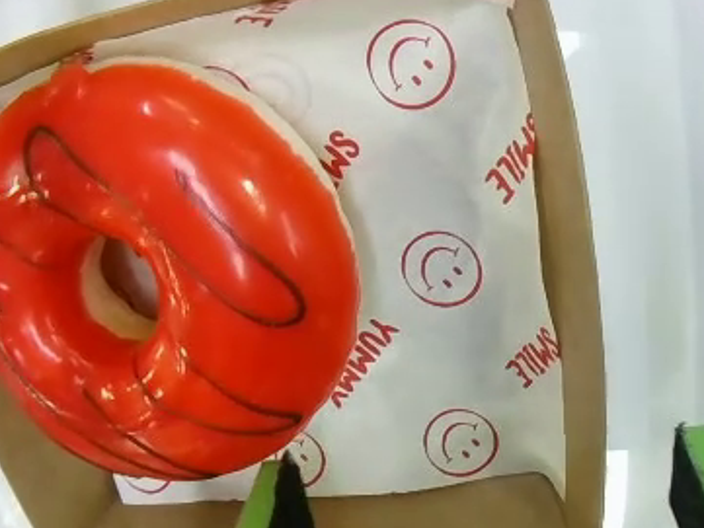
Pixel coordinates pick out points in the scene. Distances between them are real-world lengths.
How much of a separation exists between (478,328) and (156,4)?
0.093m

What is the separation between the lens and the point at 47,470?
0.172 meters

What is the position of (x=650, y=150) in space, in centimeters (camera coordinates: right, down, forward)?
(6.0, -2.3, 13.2)

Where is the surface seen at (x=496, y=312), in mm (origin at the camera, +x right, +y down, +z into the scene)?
(31, 10, 148)

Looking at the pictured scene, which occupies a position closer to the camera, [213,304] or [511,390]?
[213,304]

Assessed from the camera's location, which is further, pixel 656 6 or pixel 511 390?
pixel 511 390

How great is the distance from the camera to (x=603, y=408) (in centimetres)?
12.9

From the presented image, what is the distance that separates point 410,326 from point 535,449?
0.043 metres

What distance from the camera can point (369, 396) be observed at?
16.4 cm

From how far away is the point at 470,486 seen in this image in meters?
0.167

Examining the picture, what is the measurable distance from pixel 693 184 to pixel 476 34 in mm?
54

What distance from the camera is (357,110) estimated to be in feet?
0.457

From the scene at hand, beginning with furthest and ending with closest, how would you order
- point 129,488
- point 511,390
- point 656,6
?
1. point 129,488
2. point 511,390
3. point 656,6

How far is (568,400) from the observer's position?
0.142 metres

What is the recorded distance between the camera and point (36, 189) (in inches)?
5.08

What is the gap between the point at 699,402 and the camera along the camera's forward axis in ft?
0.487

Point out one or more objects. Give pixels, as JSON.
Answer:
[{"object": "red donut", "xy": [153, 269]}]
